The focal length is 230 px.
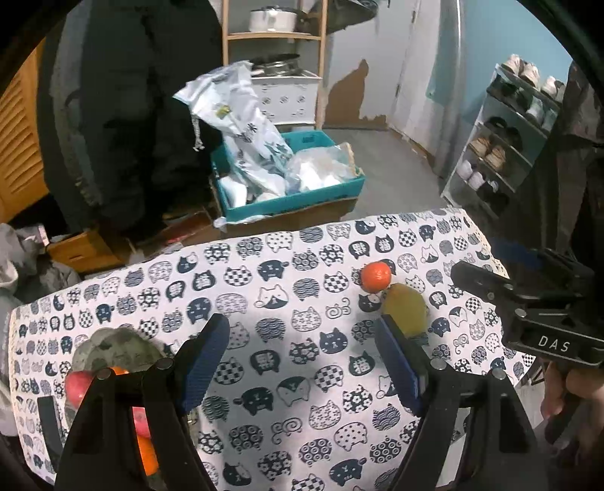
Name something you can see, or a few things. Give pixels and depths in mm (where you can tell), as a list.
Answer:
- orange mandarin (376, 277): 327 mm
- teal crate (295, 196): 487 mm
- cat-print tablecloth (287, 340): 293 mm
- red apple (77, 385)
- yellow lemon (405, 310): 290 mm
- shoe rack (502, 151)

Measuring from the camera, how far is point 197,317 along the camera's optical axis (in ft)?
0.93

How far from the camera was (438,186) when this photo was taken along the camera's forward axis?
48.45 inches

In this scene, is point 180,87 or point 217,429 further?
point 180,87

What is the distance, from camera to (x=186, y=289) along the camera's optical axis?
30.7 centimetres

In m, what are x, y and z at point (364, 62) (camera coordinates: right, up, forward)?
(0.436, 1.312, 1.129)

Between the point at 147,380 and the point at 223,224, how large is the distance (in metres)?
0.44

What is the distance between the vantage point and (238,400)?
224 millimetres

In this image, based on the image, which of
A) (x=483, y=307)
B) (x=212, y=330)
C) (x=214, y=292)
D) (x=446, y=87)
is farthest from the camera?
(x=446, y=87)

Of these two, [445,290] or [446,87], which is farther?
[446,87]

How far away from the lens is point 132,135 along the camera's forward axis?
13.46 inches

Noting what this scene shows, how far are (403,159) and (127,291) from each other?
1.62 m

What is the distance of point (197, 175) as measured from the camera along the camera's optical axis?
531 mm

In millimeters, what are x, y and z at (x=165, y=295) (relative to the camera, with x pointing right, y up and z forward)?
(-205, -62, 307)

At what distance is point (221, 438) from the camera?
194 millimetres

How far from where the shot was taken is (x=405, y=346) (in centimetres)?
8.4

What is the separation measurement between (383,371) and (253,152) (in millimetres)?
496
